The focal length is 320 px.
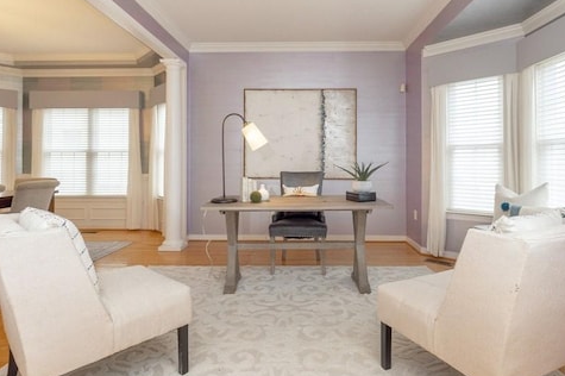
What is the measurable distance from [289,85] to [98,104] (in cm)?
317

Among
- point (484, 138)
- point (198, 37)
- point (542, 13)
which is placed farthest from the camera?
point (198, 37)

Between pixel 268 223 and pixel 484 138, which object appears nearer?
pixel 484 138

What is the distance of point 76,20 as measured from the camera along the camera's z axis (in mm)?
3870

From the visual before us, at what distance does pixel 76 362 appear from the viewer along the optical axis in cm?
137

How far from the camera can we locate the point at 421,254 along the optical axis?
3.89 meters

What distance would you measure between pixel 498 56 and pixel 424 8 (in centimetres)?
94

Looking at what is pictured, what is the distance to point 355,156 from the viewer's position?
14.5 feet

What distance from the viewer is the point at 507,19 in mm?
2989

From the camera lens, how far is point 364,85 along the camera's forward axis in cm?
437

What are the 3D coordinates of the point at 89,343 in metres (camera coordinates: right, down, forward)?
(-0.78, 0.63, 1.38)

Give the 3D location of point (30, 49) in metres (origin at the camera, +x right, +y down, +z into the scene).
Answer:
(-3.84, -2.13, 4.91)

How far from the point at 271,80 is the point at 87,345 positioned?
3.78 meters

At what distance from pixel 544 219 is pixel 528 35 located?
2841mm

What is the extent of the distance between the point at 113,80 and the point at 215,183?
2631 mm

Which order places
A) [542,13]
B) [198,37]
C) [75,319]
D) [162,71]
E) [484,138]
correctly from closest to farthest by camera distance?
[75,319], [542,13], [484,138], [198,37], [162,71]

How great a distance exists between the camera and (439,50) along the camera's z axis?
12.0ft

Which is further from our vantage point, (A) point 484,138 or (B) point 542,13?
(A) point 484,138

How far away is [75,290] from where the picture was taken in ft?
4.38

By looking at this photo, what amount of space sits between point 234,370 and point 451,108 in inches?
138

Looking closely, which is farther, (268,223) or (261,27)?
(268,223)

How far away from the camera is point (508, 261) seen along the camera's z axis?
1095mm

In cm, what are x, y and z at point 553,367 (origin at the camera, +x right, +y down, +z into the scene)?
(109, 71, 130)
